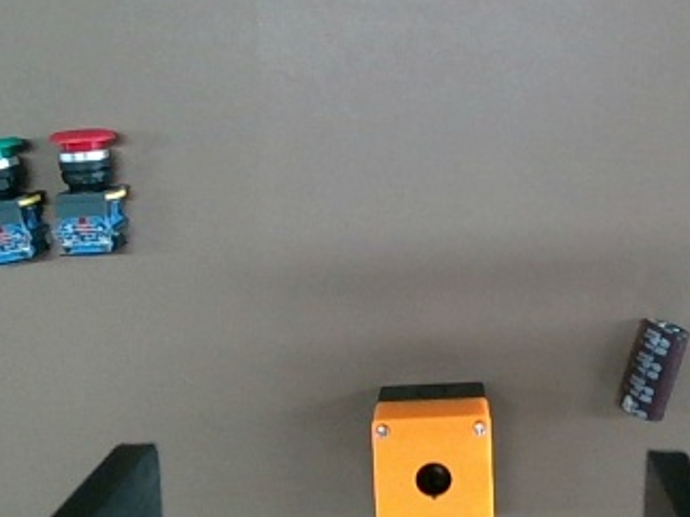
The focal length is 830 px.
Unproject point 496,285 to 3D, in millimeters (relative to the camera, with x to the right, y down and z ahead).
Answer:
(102, 18, 551)

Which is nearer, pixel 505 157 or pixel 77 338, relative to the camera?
pixel 505 157

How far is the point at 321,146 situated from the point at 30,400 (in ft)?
0.858

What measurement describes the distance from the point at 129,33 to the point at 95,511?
0.461 m

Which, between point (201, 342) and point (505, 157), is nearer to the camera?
point (505, 157)

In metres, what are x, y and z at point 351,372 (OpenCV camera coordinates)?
(0.006, 0.076, 0.574)

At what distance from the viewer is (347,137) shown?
54.3 cm

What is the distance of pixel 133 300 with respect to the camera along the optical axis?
0.581 m

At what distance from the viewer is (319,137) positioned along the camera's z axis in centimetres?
54.5

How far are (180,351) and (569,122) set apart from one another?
0.988ft

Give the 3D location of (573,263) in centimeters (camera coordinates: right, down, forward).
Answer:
(15.3, 0.4, 54.3)

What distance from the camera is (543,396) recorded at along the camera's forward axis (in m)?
0.563

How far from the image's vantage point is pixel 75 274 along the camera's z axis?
581 millimetres

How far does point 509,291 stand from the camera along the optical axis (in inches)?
21.70

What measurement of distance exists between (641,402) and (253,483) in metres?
0.269

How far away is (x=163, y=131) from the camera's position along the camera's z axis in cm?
55.6

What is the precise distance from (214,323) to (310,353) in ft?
0.220

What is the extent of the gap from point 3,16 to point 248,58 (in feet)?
0.524

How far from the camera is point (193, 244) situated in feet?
1.866

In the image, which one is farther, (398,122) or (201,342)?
(201,342)

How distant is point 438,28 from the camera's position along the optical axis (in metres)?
0.522
